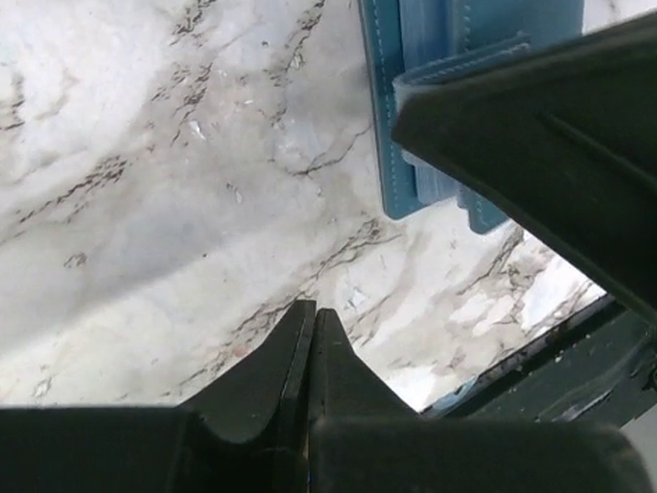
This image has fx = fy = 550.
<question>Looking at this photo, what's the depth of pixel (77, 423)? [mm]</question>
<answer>33 mm.</answer>
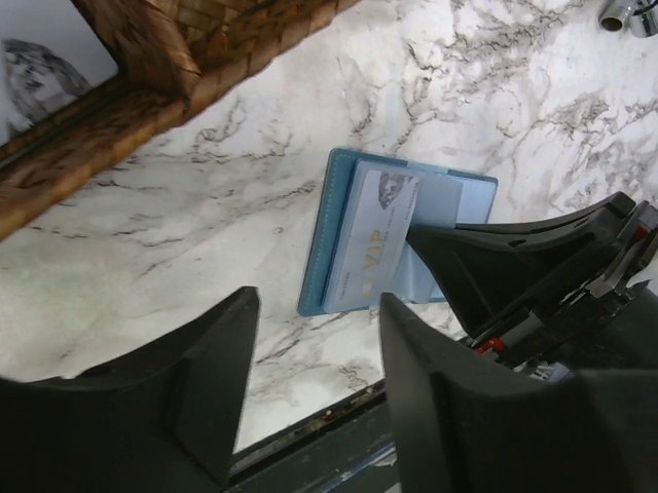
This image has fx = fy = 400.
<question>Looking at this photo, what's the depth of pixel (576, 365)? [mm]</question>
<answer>199 mm.</answer>
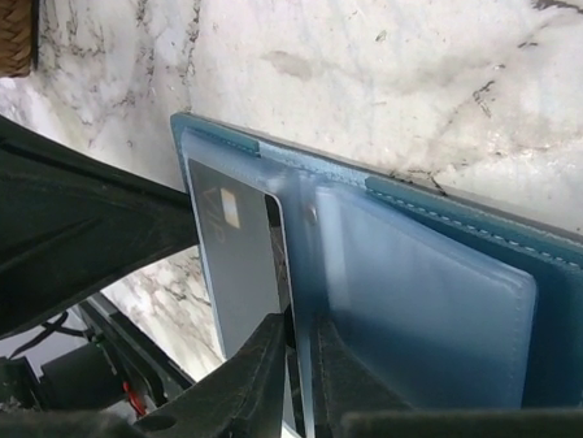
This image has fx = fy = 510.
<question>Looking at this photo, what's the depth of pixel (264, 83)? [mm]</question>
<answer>139 mm.</answer>
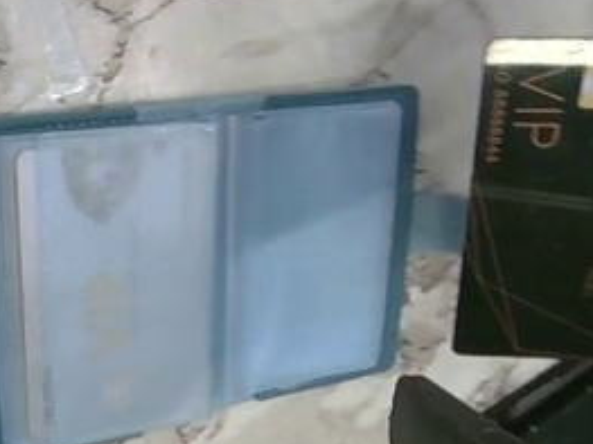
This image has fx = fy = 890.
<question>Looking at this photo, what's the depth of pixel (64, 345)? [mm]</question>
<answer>246 mm.</answer>
